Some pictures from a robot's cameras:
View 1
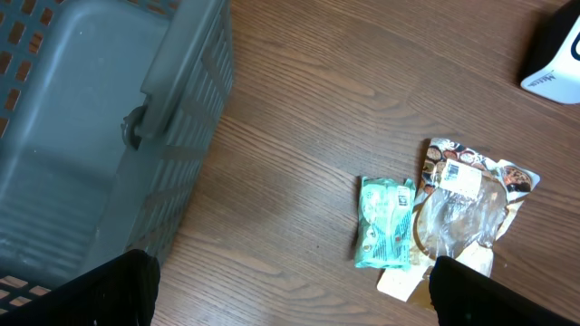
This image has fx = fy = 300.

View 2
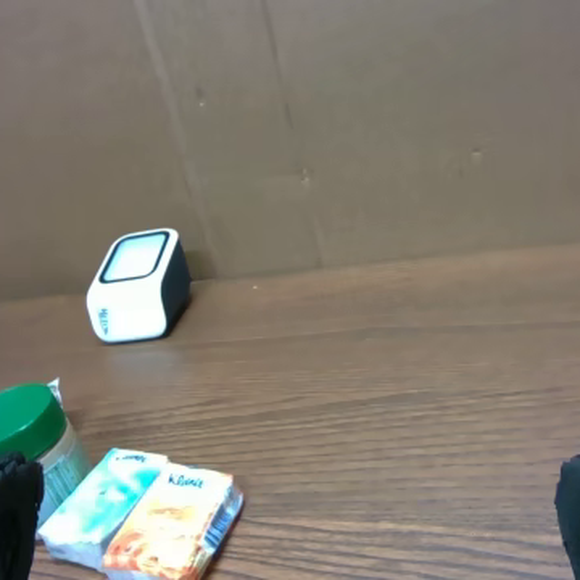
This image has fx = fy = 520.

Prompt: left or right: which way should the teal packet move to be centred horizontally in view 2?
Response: right

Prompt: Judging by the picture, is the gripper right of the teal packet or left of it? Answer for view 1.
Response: left

